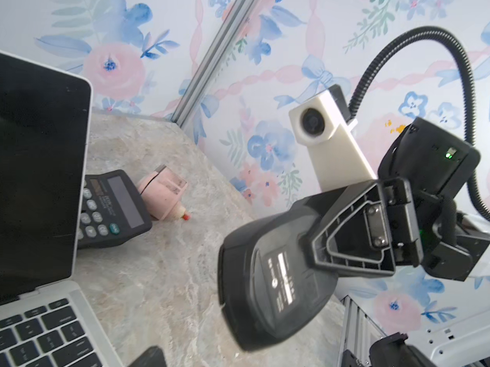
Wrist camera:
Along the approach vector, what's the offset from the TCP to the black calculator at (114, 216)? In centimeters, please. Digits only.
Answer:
26.8
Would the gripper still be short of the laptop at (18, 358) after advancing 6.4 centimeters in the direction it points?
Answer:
yes
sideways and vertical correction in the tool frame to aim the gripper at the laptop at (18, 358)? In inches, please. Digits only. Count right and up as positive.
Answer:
(-9.3, -5.0)
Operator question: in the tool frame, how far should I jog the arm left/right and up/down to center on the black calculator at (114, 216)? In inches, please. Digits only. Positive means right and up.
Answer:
(-9.6, -3.6)
